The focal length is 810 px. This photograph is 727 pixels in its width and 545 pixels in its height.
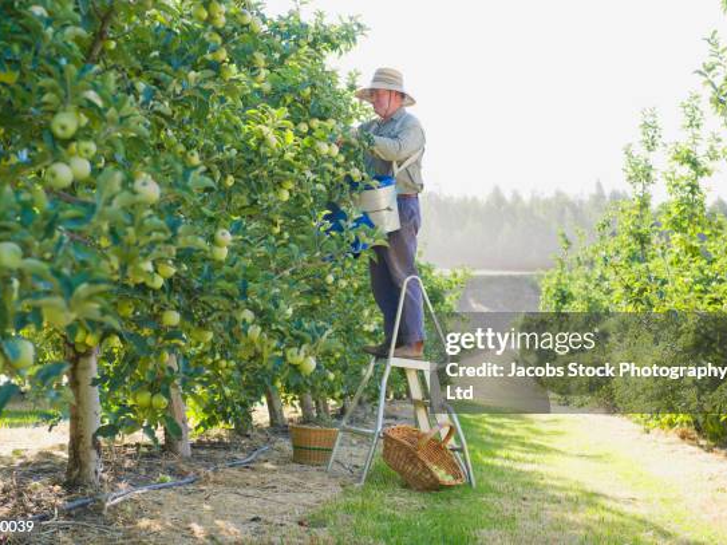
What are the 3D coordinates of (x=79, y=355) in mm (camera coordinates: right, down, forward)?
(-1648, 482, 4661)

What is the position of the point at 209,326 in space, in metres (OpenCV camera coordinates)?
(-0.57, 0.20, 2.96)

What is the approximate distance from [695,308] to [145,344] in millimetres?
7869

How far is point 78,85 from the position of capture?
2105 mm

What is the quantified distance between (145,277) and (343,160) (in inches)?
114

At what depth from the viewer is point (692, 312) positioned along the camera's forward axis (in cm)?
918

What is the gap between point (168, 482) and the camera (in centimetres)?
507

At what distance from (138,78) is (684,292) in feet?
25.8

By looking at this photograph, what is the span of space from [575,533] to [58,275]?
3.80 m

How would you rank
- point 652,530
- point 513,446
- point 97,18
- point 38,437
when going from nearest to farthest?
point 97,18
point 652,530
point 38,437
point 513,446

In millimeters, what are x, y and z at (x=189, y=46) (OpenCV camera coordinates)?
(-714, -928, 3294)

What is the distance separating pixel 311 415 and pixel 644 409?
16.4 feet

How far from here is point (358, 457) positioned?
7168 mm

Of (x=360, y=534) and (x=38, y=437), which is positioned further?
(x=38, y=437)

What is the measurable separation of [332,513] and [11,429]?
6.06 m

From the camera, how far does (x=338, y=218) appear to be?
5.21 m

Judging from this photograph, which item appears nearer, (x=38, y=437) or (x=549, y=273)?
(x=38, y=437)

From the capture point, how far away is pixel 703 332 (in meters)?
10.1

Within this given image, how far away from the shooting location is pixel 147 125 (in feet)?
9.38

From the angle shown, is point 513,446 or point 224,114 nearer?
point 224,114

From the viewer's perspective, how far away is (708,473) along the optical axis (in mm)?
8330

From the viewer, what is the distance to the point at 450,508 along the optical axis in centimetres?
501

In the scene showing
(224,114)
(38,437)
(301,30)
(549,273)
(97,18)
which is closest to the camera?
(97,18)
